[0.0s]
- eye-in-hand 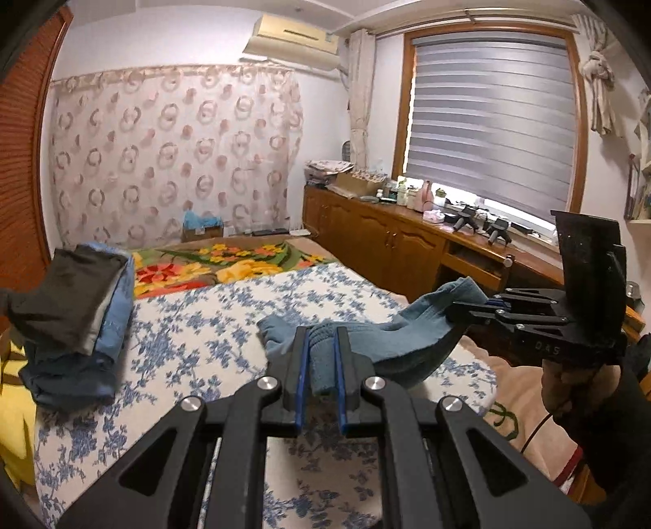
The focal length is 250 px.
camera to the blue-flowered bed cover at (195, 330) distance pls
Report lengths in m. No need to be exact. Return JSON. {"value_m": 0.4}
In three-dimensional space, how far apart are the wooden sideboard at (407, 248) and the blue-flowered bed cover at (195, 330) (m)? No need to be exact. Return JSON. {"value_m": 1.4}
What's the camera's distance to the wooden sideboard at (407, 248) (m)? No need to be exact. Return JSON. {"value_m": 1.5}
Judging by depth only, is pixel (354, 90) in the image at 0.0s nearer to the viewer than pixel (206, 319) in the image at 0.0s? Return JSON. {"value": false}
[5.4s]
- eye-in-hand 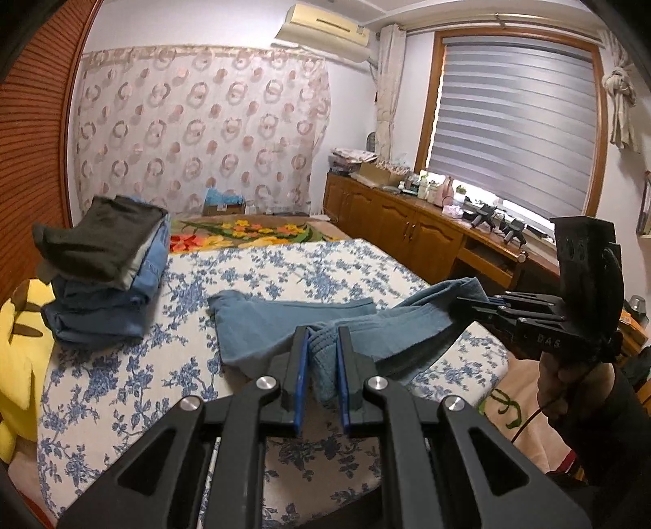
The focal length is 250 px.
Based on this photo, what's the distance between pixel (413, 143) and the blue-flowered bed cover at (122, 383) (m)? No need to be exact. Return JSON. {"value_m": 2.3}
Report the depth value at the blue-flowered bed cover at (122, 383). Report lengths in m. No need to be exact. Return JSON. {"value_m": 0.2}
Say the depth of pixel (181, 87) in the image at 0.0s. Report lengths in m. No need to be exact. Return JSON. {"value_m": 1.3}
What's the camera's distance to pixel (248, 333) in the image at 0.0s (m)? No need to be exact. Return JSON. {"value_m": 0.4}
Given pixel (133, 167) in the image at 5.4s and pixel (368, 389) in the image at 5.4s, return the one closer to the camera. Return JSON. {"value": "pixel (368, 389) in the image at 5.4s"}
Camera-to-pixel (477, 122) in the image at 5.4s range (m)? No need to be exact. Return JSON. {"value_m": 1.4}
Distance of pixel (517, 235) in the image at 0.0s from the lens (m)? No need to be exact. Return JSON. {"value_m": 1.2}
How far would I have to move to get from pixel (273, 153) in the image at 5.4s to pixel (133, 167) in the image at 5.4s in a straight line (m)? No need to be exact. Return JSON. {"value_m": 1.2}
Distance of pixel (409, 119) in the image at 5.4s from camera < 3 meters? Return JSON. {"value": true}
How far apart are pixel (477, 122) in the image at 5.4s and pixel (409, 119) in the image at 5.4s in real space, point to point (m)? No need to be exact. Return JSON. {"value_m": 0.6}
